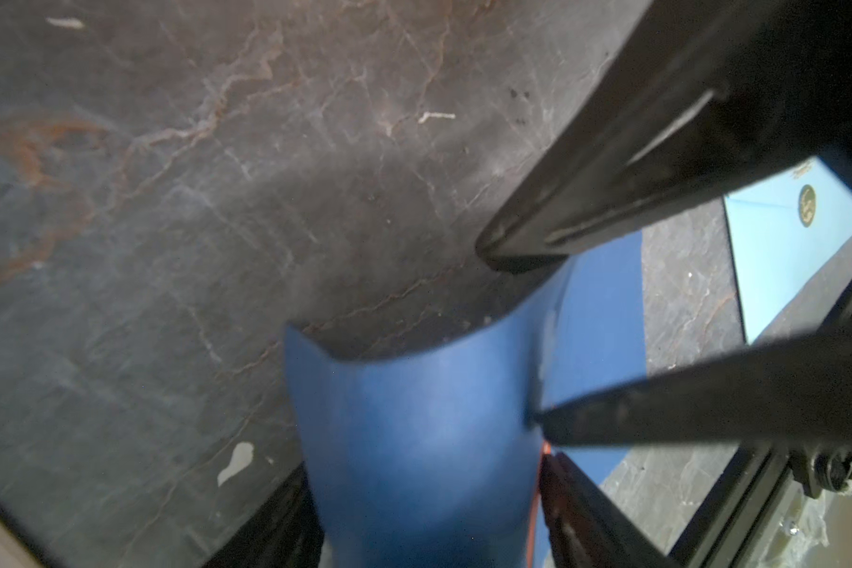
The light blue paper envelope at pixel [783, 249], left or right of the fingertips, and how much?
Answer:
26.0 cm right
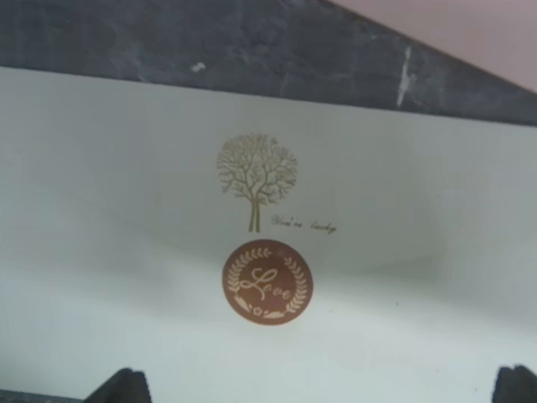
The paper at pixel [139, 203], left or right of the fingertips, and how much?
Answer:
5.9 cm left
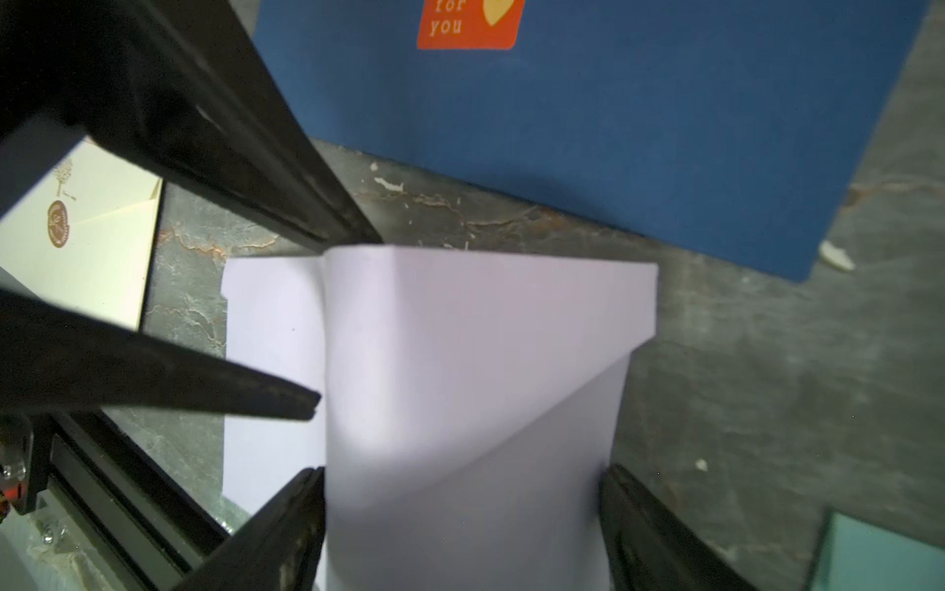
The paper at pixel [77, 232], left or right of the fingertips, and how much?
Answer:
25.8 cm left
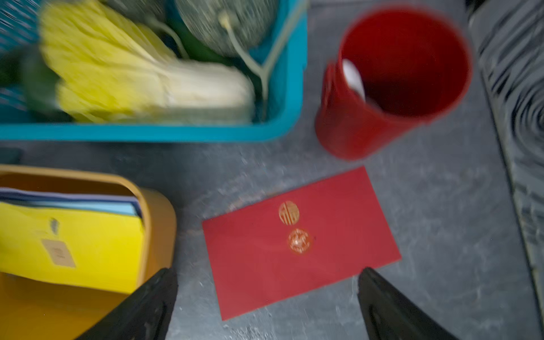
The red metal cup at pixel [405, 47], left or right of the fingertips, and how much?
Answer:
12.8 cm right
